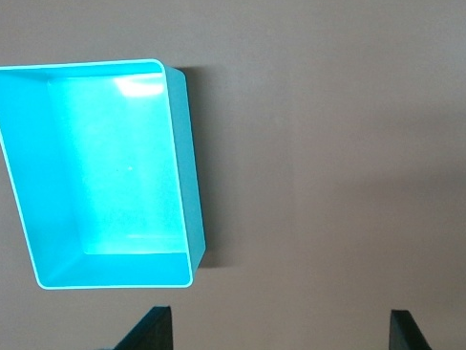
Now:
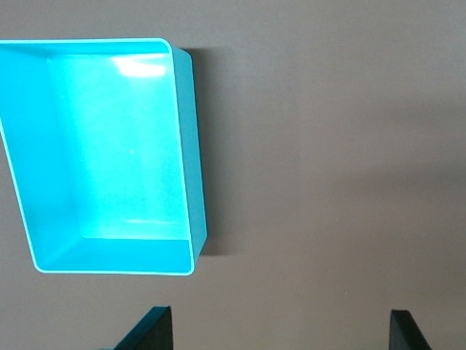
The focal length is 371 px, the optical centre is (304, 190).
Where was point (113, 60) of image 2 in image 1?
[111, 81]
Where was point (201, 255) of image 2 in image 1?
[200, 267]
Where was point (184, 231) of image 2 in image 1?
[182, 245]
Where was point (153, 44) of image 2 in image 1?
[147, 65]
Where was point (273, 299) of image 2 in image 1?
[273, 309]
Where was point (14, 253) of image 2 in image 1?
[18, 272]
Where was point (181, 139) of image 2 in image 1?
[177, 154]
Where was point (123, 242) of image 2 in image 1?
[124, 257]
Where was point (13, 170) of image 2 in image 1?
[16, 191]
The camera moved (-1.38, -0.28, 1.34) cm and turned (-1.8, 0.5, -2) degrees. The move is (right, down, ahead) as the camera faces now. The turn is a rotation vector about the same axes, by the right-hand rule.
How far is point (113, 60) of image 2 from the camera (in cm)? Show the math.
Same point in image 1: (111, 81)
Lens distortion: small
Without the rotation = (111, 81) rotated by (1.8, -0.5, 2) degrees = (109, 61)
Disparity in x = 109 - 113 = -4 px, too small to triangulate
Depth ≈ 54.9 cm
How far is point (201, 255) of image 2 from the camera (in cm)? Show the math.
Same point in image 1: (200, 267)
Lens distortion: small
Without the rotation = (200, 267) rotated by (1.8, -0.5, 2) degrees = (195, 251)
Disparity in x = 195 - 201 = -6 px, too small to triangulate
Depth ≈ 63.7 cm
